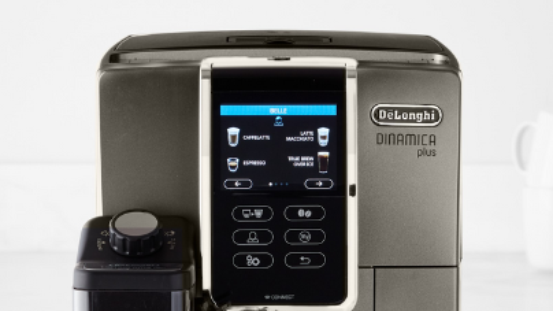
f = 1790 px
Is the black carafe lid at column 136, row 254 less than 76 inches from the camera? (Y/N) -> Y
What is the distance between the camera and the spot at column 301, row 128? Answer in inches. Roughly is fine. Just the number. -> 44
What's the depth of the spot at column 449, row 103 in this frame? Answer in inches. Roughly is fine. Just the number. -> 46
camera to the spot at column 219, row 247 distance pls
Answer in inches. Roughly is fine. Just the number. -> 44
